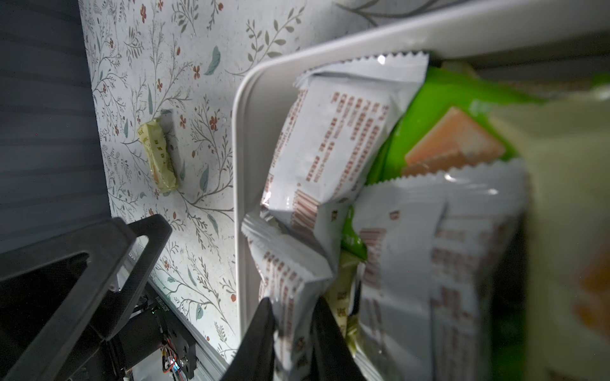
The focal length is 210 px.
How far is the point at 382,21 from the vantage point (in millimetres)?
105

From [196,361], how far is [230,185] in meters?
0.282

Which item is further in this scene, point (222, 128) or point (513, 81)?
point (222, 128)

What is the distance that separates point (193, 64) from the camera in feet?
0.679

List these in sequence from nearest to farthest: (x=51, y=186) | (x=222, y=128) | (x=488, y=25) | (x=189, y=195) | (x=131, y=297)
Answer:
(x=488, y=25) → (x=131, y=297) → (x=222, y=128) → (x=189, y=195) → (x=51, y=186)

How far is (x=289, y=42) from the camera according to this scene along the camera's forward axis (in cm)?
13.9

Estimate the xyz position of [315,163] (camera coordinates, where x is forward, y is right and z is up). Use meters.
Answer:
(0.083, 0.008, 0.008)

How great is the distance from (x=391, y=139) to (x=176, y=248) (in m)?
0.315

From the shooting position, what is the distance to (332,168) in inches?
3.11

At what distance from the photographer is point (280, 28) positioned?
0.463 ft

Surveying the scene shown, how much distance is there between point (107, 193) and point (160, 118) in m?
0.382

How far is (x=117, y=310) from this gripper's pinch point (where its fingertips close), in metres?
0.132

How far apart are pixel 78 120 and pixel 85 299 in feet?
1.749

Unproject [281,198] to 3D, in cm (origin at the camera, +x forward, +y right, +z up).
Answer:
(9.0, -0.6, -0.5)

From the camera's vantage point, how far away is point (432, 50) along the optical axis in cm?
6.7

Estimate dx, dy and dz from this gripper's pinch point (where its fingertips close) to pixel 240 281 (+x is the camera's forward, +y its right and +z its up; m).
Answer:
(0.021, -0.031, 0.002)

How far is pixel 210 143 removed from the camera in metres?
0.210

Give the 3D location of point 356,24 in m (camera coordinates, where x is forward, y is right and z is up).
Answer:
(0.113, 0.032, 0.080)

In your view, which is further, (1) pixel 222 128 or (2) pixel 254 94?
(1) pixel 222 128

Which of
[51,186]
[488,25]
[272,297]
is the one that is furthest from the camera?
[51,186]

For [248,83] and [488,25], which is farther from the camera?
[248,83]

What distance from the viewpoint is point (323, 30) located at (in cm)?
12.4

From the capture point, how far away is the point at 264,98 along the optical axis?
0.318 feet

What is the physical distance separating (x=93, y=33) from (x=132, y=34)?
0.605 feet

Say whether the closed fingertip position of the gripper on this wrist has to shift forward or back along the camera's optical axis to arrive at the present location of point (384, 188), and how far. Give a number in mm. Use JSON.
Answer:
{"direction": "back", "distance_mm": 24}

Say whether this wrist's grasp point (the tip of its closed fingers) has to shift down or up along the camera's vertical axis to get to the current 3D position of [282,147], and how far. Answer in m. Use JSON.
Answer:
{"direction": "up", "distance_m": 0.066}

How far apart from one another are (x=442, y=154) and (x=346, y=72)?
0.140 ft
